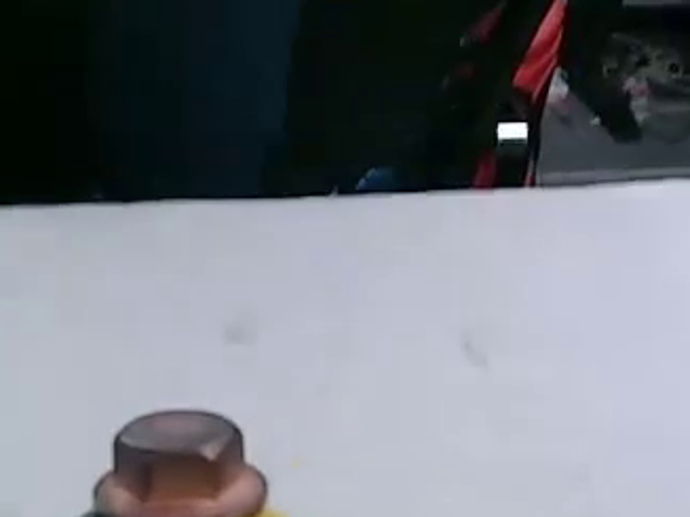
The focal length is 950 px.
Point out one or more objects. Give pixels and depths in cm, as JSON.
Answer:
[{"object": "copper bolt", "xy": [178, 467], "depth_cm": 11.1}]

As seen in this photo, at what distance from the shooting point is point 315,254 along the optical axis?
0.46m

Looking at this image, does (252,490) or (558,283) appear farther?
(558,283)

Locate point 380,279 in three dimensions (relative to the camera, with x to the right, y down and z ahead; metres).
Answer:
(0.016, 0.010, 0.446)

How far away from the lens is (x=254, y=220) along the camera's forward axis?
1.557 ft

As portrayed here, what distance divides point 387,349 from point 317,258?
0.217 feet

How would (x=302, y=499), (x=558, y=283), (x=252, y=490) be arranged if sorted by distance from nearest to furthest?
(x=252, y=490) → (x=302, y=499) → (x=558, y=283)

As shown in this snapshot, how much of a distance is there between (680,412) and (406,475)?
0.12 meters

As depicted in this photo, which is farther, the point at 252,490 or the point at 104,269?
the point at 104,269

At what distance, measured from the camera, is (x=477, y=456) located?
0.37 meters

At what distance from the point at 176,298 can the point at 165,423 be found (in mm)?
312

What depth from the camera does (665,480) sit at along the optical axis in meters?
0.37

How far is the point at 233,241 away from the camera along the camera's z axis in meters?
0.46

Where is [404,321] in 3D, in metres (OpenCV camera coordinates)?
(0.026, 0.028, 0.426)

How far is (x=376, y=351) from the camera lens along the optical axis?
1.342ft

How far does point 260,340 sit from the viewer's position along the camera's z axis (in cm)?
40.9

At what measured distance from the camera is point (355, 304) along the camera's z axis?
1.416 feet

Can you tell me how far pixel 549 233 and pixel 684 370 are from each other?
0.318ft
